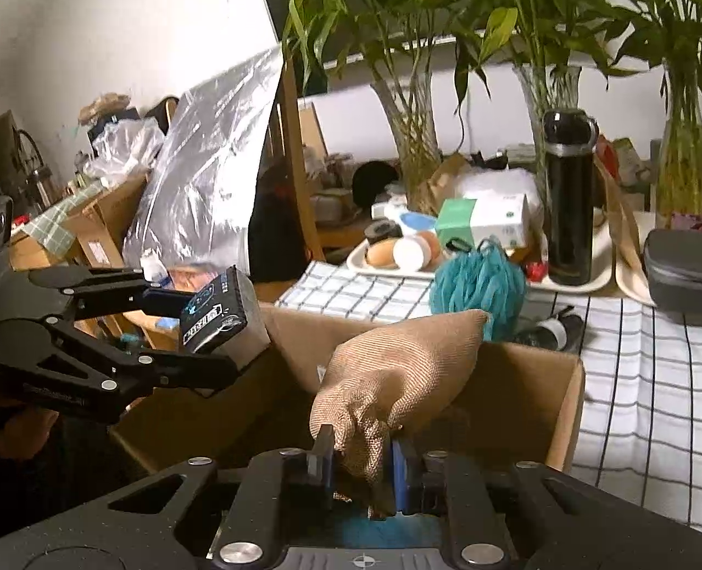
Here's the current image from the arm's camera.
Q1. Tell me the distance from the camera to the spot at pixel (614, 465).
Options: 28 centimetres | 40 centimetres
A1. 28 centimetres

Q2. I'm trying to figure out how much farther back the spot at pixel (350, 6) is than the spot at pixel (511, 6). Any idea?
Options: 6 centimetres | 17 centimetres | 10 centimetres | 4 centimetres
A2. 10 centimetres

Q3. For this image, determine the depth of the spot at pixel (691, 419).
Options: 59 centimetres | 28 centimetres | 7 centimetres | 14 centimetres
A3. 28 centimetres

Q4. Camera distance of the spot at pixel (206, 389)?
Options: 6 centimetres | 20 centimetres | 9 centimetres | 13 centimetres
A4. 20 centimetres

